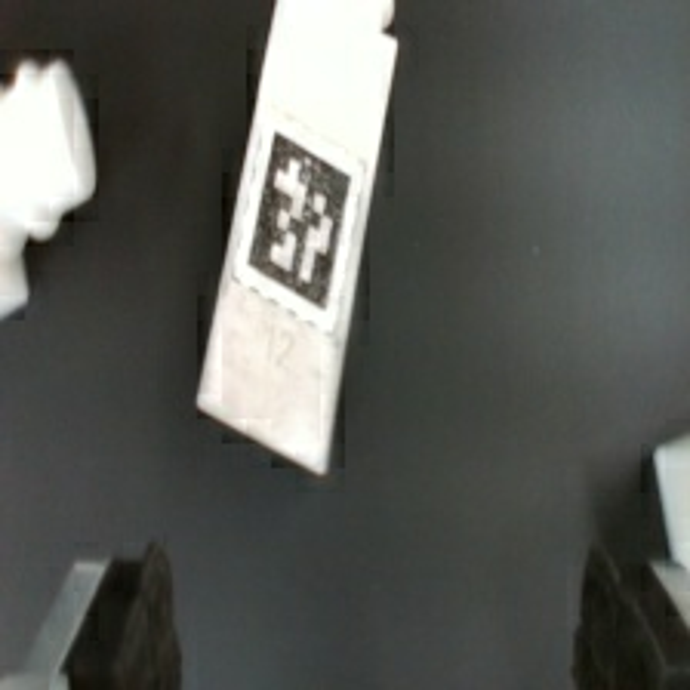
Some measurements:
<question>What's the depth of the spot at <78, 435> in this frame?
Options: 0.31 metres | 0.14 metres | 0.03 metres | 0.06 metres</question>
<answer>0.14 metres</answer>
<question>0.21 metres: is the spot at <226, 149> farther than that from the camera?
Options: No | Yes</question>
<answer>No</answer>
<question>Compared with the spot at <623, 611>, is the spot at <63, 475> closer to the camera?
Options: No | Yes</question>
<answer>No</answer>
